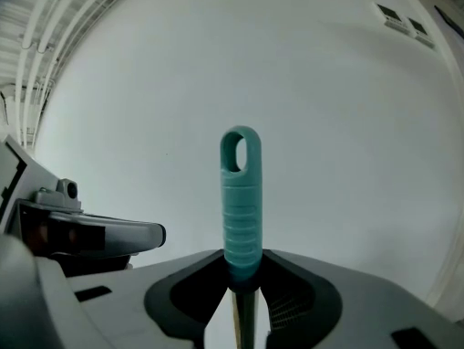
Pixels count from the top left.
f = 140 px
How far should the jaws open to grab the handle at column 241, row 184? Give it in inches. Use a full sentence. The real-world width of the handle at column 241, row 184 is close to 0.9 inches.
What's the distance from my viewpoint to the handle at column 241, row 184? Give it in inches. Use a full sentence. The distance between the camera and the handle at column 241, row 184 comes out to 2.9 inches.
